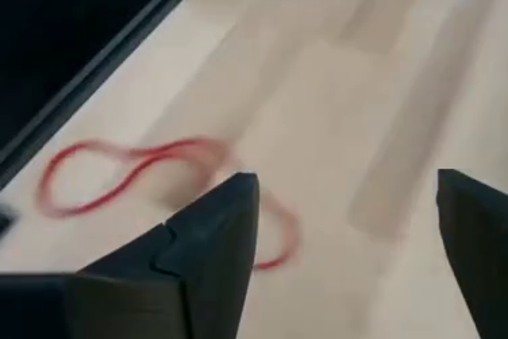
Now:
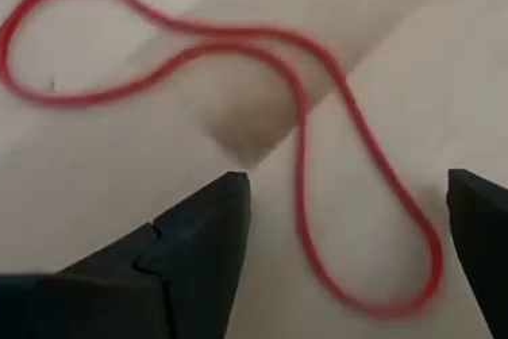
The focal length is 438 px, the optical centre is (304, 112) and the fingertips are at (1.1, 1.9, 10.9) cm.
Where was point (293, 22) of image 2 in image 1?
[196, 132]
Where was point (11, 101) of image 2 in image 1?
[50, 221]
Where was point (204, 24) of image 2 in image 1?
[147, 149]
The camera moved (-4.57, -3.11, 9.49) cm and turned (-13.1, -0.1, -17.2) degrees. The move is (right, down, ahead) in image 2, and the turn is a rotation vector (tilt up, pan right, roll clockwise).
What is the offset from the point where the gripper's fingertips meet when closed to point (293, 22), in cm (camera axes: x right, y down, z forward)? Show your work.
Match in image 1: (196, 132)
Lens distortion: small
Without the rotation = (196, 132) rotated by (13.1, 0.1, 17.2) degrees = (208, -1)
Shift in x = 208 - 293 = -85 px
Pixels from centre = 208 - 304 = -96 px
Depth = (focal length * move right - pixels from centre * move ahead) / shift = (438 * (-4.57) - (-96) * 9.49) / (-85) = (-2001.66 - (-911.04)) / (-85) = -1090.62 / (-85) = 12.8 cm
Right of the camera = (x - centre x) * depth / focal length = (293 - 304) * 12.8 / 438 = -0.3 cm
Down from the camera = (y - centre y) * depth / focal length = (22 - 112) * 12.8 / 438 = -2.6 cm
Offset = (right, down, depth) - fingertips = (-0.3, -2.6, 12.8) - (1.1, 1.9, 10.9) = (-1.4, -4.5, 1.9) cm
Would closing now pinch that exact spot? no
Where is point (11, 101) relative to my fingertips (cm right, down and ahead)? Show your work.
Match in image 1: (50, 221)
Lens distortion: small
Without the rotation = (50, 221) rotated by (13.1, 0.1, 17.2) degrees = (48, 42)
Shift in y = 42 - 101 = -59 px
Pixels from centre = 42 - 112 = -70 px
Depth = (focal length * move down - pixels from centre * move ahead) / shift = (438 * (-3.11) - (-70) * 9.49) / (-59) = (-1362.18 - (-664.3)) / (-59) = -697.88 / (-59) = 11.8 cm
Right of the camera = (x - centre x) * depth / focal length = (11 - 304) * 11.8 / 438 = -7.9 cm
Down from the camera = (y - centre y) * depth / focal length = (101 - 112) * 11.8 / 438 = -0.3 cm
Offset = (right, down, depth) - fingertips = (-7.9, -0.3, 11.8) - (1.1, 1.9, 10.9) = (-9.0, -2.2, 0.9) cm
Would closing now pinch that exact spot? no
